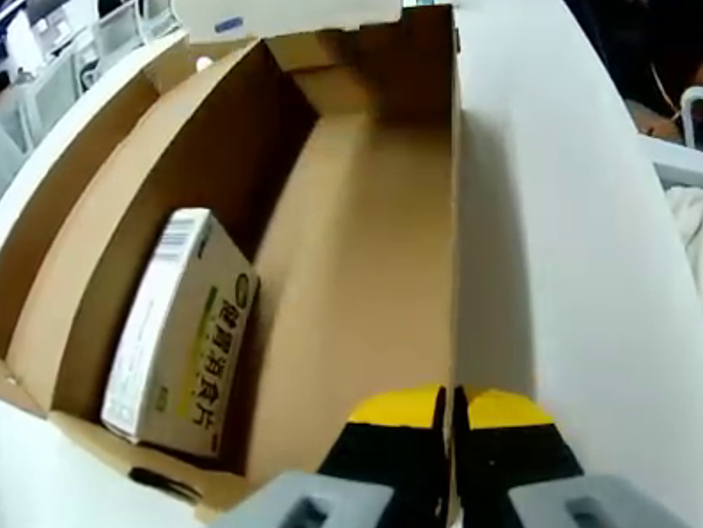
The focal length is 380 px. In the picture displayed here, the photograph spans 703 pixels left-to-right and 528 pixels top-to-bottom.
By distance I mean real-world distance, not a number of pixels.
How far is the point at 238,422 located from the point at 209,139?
0.551 ft

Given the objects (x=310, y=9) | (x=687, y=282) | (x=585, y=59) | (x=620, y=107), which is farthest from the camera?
(x=585, y=59)

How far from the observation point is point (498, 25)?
37.7 cm

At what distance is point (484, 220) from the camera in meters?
0.22

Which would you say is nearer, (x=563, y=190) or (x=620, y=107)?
(x=563, y=190)

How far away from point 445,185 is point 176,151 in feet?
0.57

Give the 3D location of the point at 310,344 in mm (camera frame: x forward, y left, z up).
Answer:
(203, 24, -44)

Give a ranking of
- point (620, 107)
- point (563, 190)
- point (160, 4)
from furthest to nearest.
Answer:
1. point (160, 4)
2. point (620, 107)
3. point (563, 190)

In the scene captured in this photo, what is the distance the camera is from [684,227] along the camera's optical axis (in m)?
0.22

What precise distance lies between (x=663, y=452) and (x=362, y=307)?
178 mm

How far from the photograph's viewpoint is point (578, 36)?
330 millimetres

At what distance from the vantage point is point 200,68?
29.6 cm

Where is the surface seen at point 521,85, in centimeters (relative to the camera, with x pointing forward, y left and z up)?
(29.0, -15.2, 16.5)

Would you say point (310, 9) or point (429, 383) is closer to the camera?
point (310, 9)

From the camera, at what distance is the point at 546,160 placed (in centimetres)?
23.3

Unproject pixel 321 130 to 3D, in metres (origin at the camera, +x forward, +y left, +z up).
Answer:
(0.311, 0.030, 0.114)

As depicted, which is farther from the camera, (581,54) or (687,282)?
(581,54)

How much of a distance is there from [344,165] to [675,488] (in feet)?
0.97

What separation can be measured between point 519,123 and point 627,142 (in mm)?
92

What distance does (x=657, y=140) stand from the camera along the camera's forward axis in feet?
1.01

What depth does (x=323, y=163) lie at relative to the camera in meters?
0.28

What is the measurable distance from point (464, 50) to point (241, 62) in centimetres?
25.4

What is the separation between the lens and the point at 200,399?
0.17 m
